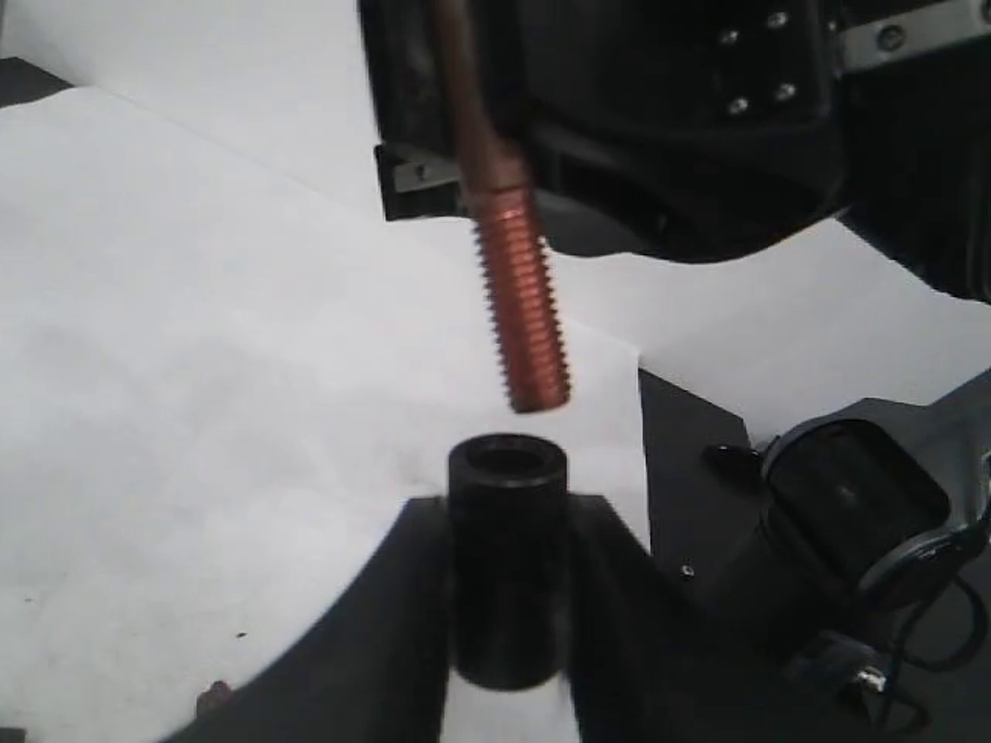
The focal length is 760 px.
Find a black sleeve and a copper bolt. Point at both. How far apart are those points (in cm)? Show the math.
Black sleeve: at (510, 559), depth ~ 10.2 cm
Copper bolt: at (519, 310), depth ~ 10.7 cm
Difference across the image ~ 3.4 cm
Depth difference = 10.7 - 10.2 = 0.5 cm
Distance = sqrt(difference across the image**2 + depth difference**2) = sqrt(3.4**2 + 0.5**2) = 3.4 cm
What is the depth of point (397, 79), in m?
0.107
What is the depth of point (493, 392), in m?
0.578
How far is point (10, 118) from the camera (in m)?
0.609
